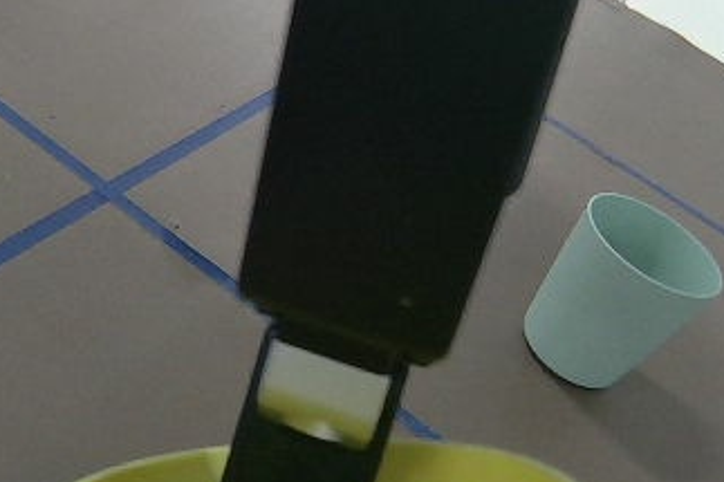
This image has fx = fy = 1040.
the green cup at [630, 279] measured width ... 68 millimeters
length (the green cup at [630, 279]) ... 102 millimeters
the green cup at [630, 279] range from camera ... 506 millimeters
